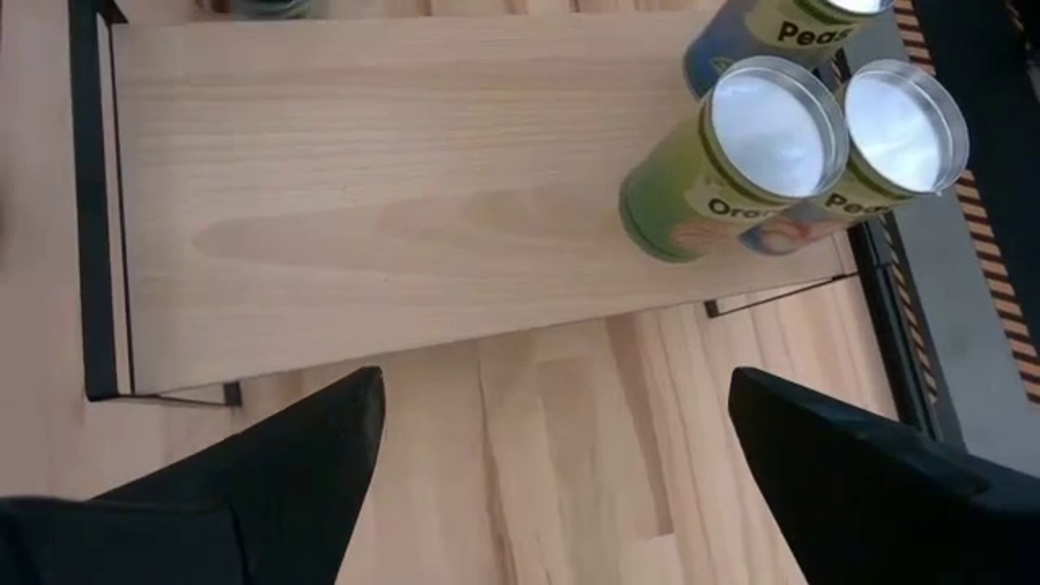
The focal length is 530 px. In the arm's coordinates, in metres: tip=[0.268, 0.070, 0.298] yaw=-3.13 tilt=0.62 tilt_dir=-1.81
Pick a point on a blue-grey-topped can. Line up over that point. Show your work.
Blue-grey-topped can: pixel (792, 30)
Spot straight below the gripper: (462, 416)
Gap right in the image: about 0.149 m
Gap up in the image: about 0.190 m
Image right, in the arm's axes = (cos(yaw), sin(yaw)) = (cos(-3.13), sin(-3.13)) = (-1.000, -0.012)
Image up, in the arm's axes = (-sin(yaw), cos(yaw)) = (0.012, -1.000)
Move = gap right * image right + gap up * image up = 0.149 * (-1.000, -0.012) + 0.190 * (0.012, -1.000) = (-0.147, -0.192) m
New position = tip + move = (0.268, 0.070) + (-0.147, -0.192) = (0.121, -0.122) m
Distance to move = sqrt((-0.147)^2 + (-0.192)^2) = 0.242 m
Lined up already (within 0.02 m)? 0.242 >= 0.02, so no
